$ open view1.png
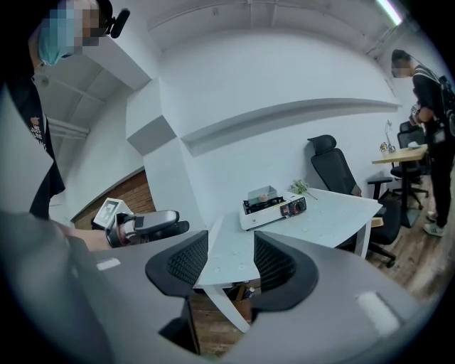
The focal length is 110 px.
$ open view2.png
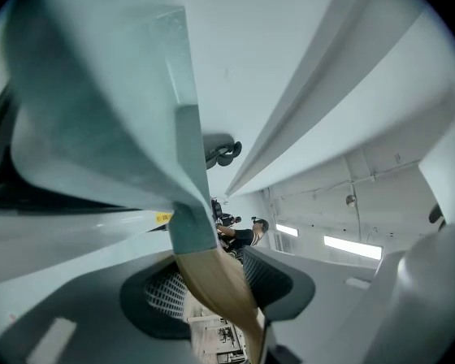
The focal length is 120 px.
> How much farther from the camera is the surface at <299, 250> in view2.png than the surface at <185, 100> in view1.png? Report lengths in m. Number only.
2.761
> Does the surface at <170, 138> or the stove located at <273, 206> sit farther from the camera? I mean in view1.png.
surface at <170, 138>
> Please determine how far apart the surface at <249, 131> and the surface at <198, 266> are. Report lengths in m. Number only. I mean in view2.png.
0.868
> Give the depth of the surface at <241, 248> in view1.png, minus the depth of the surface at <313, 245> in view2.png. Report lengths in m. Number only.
-2.466
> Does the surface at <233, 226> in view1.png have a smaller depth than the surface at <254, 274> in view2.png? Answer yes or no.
No
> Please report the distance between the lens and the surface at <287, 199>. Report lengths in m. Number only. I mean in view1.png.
0.501
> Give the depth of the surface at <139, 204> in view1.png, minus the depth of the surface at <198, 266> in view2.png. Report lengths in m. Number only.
0.975
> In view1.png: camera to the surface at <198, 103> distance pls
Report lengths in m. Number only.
0.750
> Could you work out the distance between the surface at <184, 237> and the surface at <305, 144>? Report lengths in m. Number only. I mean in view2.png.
0.993
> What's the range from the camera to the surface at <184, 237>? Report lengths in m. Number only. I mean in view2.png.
0.076
